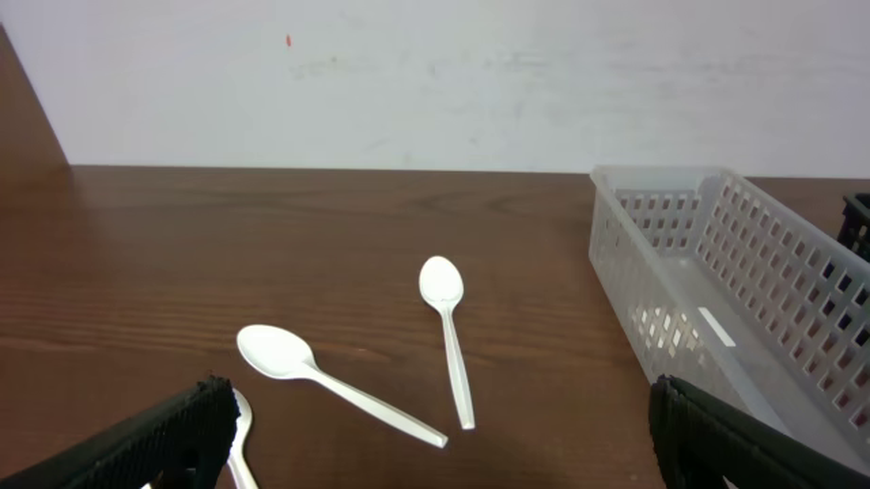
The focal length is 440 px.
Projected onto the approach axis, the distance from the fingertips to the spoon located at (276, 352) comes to 18 cm.
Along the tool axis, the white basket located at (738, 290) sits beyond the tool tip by 25 cm.
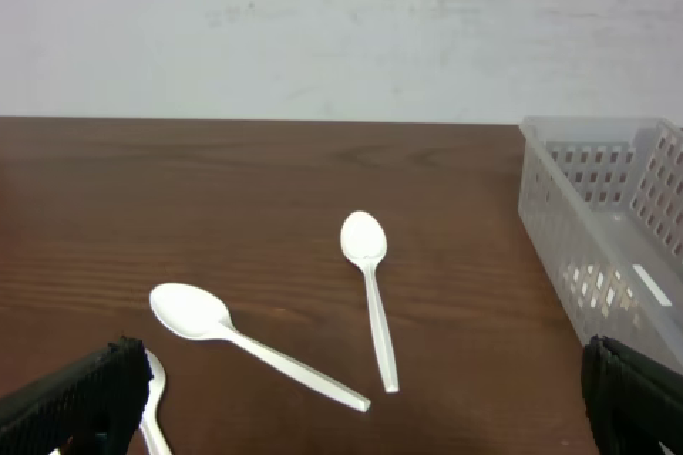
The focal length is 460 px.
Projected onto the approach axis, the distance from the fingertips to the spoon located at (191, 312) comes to 18 cm.
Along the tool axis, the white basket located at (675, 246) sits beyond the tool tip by 25 cm.
